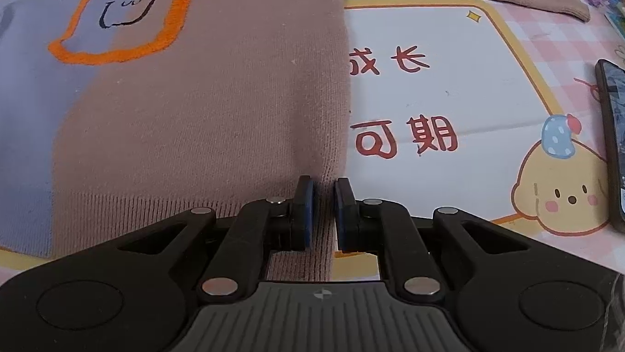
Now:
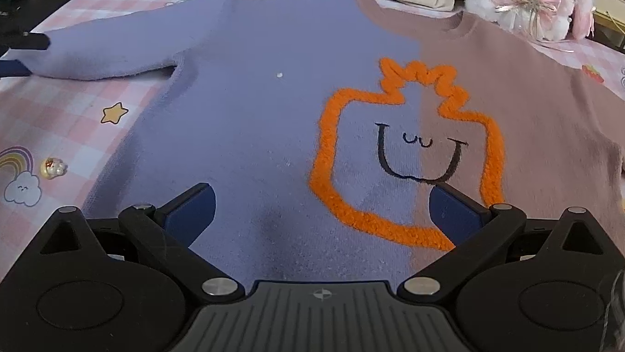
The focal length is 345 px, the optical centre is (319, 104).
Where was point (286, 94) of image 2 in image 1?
[60, 7]
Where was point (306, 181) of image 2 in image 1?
[53, 49]
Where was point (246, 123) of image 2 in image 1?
[33, 33]
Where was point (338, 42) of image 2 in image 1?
out of view
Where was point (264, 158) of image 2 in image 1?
[36, 47]
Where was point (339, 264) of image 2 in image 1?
[56, 86]
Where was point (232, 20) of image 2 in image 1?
out of view
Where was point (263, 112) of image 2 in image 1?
[44, 23]
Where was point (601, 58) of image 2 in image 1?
out of view
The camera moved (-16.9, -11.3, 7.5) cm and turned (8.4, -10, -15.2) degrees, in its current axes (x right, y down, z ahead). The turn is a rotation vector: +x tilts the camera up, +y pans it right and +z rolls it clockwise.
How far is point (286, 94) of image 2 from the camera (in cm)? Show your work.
Match in image 1: (60, 7)
Lens distortion: too large to triangulate
Depth ≈ 26.5 cm
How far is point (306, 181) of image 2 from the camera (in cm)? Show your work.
Match in image 1: (53, 49)
Lens distortion: too large to triangulate
Depth ≈ 20.8 cm
